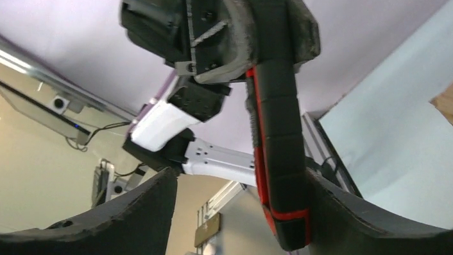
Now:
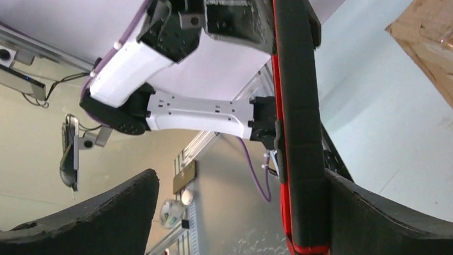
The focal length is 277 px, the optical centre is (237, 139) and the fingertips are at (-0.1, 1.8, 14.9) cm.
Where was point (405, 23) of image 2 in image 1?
[451, 98]
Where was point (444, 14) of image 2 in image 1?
out of view
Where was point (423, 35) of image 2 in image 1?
out of view
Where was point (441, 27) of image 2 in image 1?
out of view
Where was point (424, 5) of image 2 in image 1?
out of view
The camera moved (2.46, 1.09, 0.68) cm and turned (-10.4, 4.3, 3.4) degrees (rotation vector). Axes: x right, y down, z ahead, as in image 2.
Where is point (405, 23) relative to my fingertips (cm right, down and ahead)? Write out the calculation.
In image 1: (451, 98)
Lens distortion: small, but the point shifts too little to triangulate reliably
Depth ~ 27.0 cm
Right of the camera ~ 16.6 cm
Down from the camera ~ -11.5 cm
From the fingertips = (right, down, depth) - fingertips = (16.6, -11.5, 27.0) - (-0.1, 1.8, 14.9) = (16.7, -13.3, 12.1) cm
Is that point where the fingertips would close? no
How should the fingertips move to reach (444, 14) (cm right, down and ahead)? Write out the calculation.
In image 1: out of view, so can't triangulate
Depth ~ 23.7 cm
Right of the camera ~ 18.0 cm
Down from the camera ~ -10.9 cm
From the fingertips = (right, down, depth) - fingertips = (18.0, -10.9, 23.7) - (-0.1, 1.8, 14.9) = (18.1, -12.7, 8.8) cm
Is that point where the fingertips would close? no
